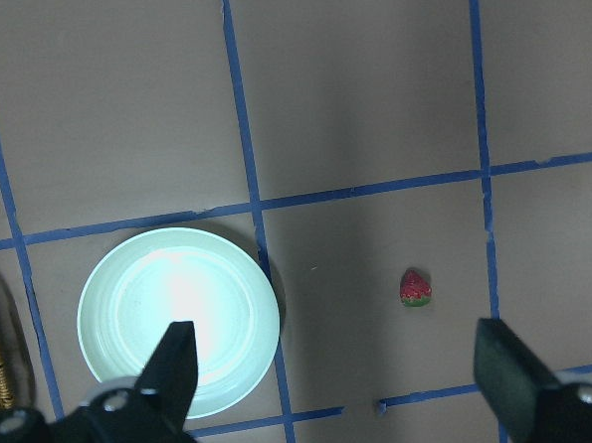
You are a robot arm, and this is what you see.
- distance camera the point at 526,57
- 46.4cm
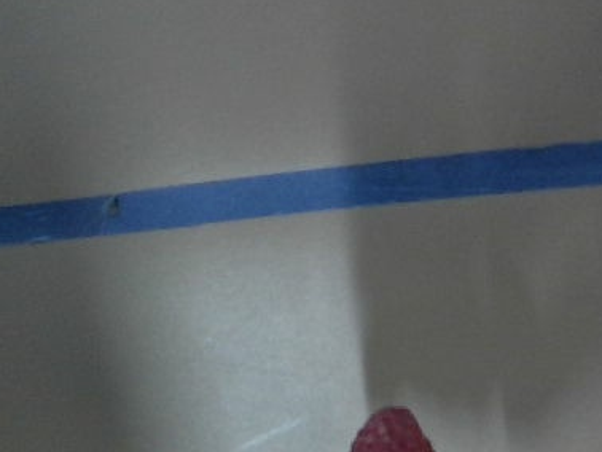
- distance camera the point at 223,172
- 17.6cm
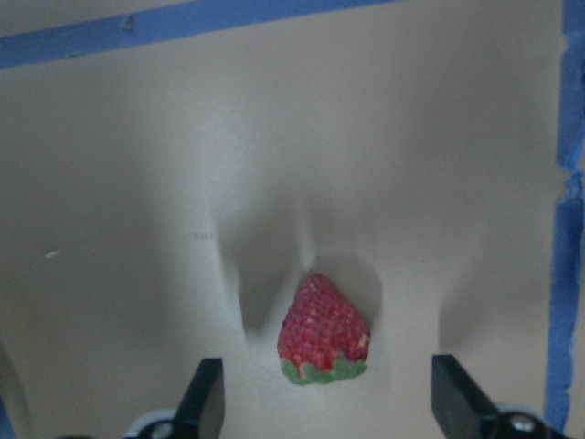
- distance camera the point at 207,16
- 13.4cm
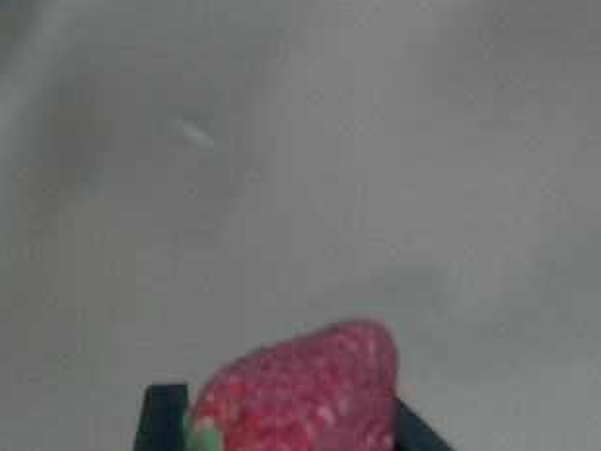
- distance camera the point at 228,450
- 13.0cm
